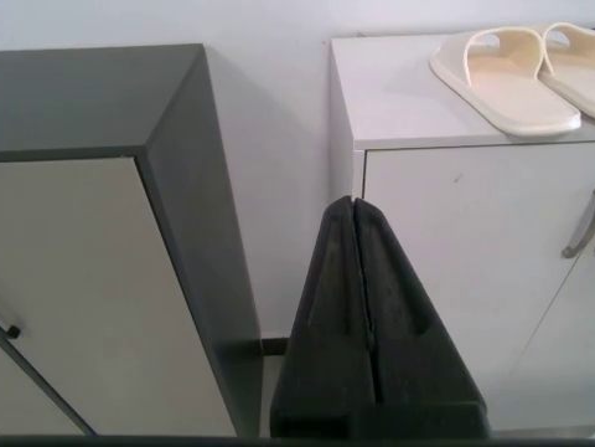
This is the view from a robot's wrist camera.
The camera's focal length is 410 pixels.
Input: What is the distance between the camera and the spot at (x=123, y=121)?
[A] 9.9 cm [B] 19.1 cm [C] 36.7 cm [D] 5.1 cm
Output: [C]
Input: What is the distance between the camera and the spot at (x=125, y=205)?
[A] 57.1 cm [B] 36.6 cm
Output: [B]
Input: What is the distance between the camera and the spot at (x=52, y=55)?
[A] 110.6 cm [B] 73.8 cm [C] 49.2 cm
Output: [C]
